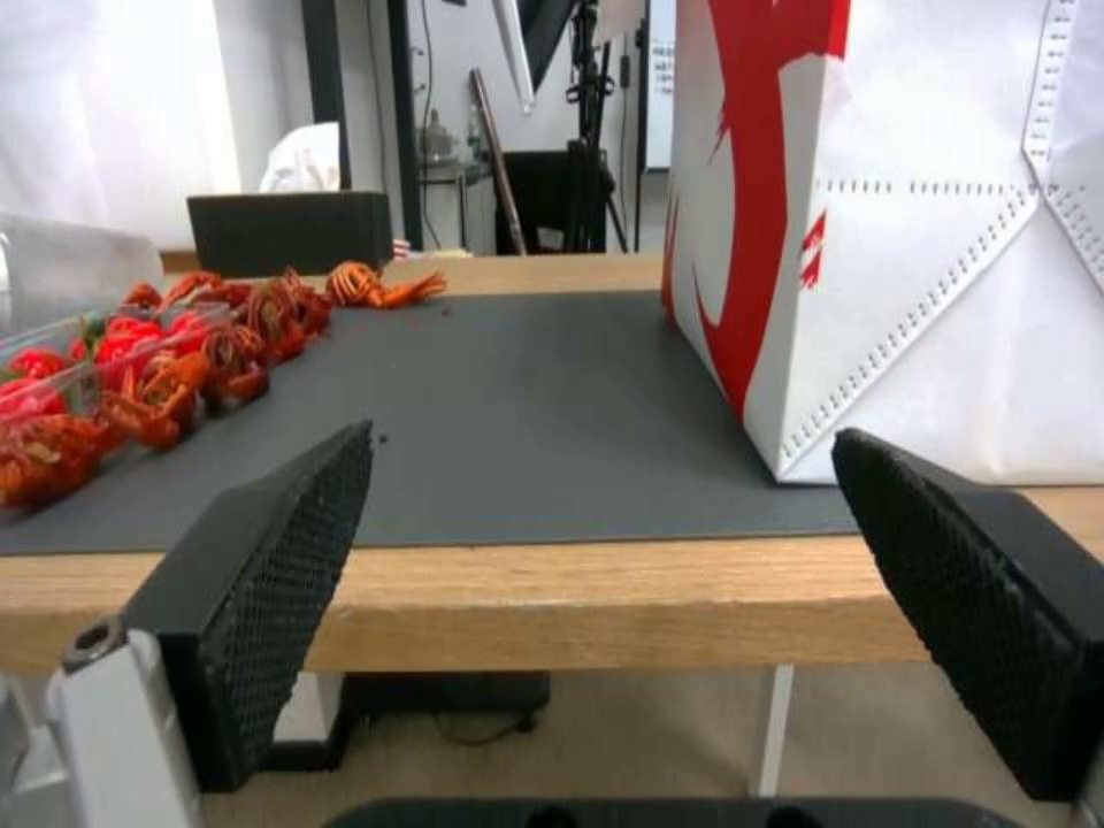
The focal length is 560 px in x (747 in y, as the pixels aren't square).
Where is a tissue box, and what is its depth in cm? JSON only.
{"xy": [259, 234], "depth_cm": 72.5}
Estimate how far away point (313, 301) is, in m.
0.498
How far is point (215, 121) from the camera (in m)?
0.766
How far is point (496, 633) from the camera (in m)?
0.191
